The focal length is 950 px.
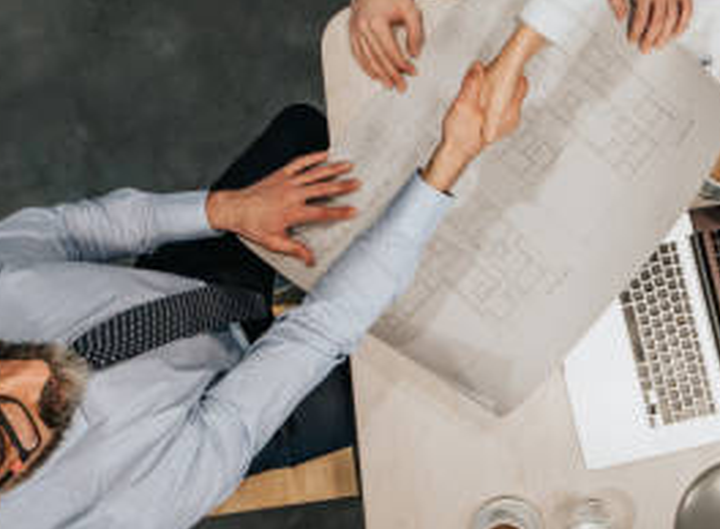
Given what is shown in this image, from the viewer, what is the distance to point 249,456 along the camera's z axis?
141 centimetres

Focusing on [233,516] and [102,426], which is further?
[233,516]

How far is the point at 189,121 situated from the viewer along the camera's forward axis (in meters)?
2.38

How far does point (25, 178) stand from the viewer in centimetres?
245

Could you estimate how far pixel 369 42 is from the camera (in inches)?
55.1

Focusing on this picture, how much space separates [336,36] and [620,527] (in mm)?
837

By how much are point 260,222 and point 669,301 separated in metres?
0.61

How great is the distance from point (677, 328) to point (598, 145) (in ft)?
0.95

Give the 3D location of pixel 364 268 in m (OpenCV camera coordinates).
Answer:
(0.01, 0.00, 1.28)

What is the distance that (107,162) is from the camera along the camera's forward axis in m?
2.41

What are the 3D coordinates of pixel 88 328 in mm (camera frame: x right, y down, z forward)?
(-369, 85, 1428)

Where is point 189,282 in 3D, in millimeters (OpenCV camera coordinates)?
(-268, 25, 1626)

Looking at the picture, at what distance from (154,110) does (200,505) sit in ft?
4.11

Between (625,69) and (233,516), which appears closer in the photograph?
(625,69)

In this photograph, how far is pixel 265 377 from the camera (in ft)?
4.52

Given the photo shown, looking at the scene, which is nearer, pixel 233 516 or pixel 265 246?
pixel 265 246

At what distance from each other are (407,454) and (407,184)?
0.40m

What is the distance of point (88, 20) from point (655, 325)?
1686 millimetres

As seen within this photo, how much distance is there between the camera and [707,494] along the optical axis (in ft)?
4.25

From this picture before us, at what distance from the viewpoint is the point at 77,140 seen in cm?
243

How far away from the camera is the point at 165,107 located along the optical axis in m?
2.39
